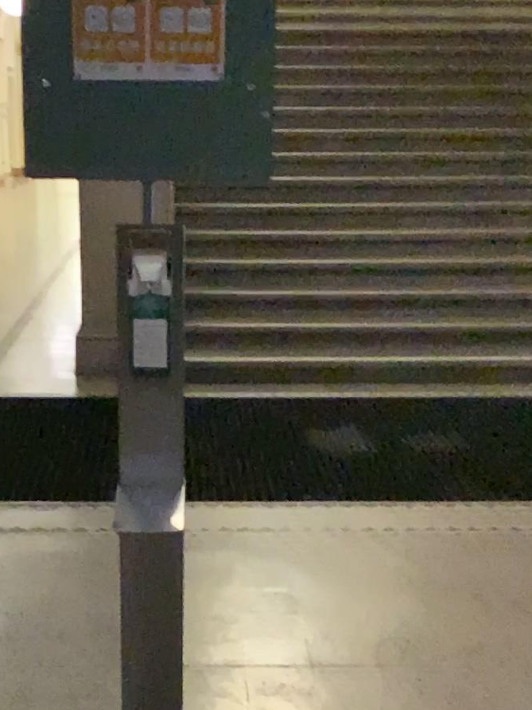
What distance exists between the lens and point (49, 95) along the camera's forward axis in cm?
255

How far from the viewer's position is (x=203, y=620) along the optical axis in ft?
13.0

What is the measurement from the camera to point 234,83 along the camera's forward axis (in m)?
2.52

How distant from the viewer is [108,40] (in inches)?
99.7

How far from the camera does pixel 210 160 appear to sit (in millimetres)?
2537

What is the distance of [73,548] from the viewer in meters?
4.56

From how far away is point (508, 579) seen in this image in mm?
4358

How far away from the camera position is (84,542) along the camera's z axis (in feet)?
15.2
